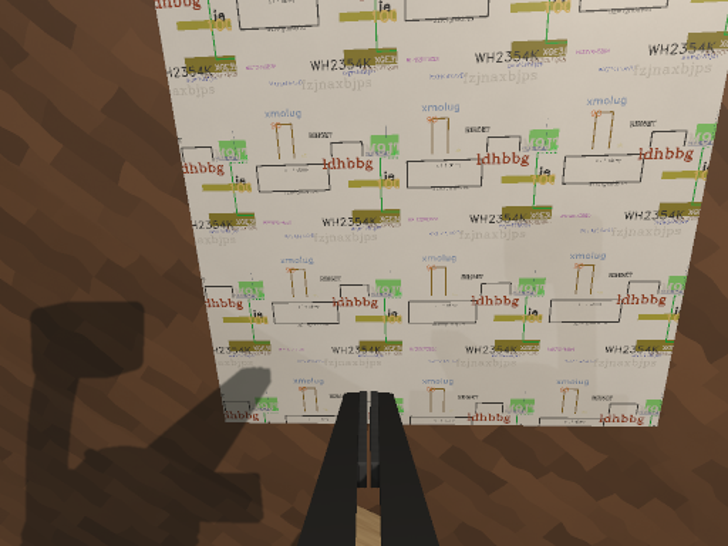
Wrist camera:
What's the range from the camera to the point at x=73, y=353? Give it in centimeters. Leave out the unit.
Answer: 25.6
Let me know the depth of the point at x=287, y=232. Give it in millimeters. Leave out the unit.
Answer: 225
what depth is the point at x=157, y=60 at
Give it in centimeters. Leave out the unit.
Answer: 20.3
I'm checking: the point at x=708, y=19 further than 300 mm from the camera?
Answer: No
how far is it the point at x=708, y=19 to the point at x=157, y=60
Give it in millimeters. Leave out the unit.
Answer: 203
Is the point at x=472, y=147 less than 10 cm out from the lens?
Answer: No
